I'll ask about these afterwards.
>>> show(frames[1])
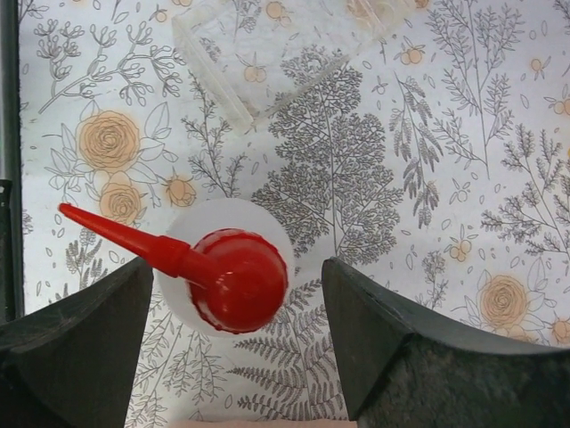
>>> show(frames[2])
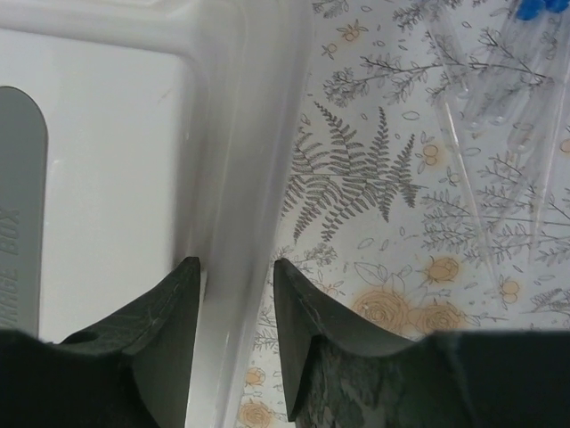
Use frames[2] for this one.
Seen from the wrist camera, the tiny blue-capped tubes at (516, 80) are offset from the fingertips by 0.171m right.
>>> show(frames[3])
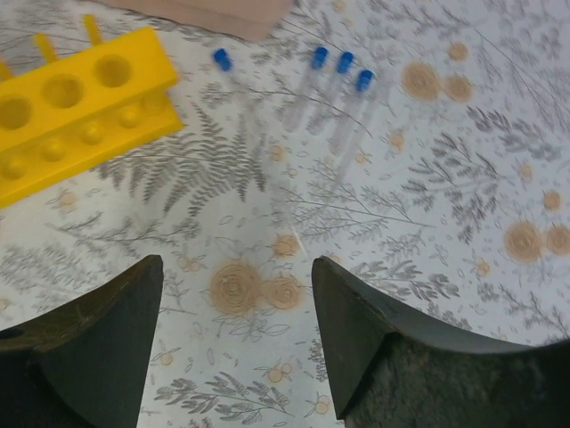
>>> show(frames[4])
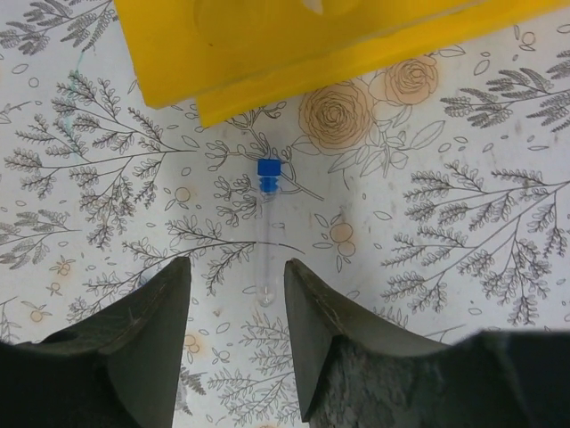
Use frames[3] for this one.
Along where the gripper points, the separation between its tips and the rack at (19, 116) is 0.113m.
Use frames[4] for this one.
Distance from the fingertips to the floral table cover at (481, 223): 0.145m.
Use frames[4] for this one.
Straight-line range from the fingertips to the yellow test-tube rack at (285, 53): 0.077m.
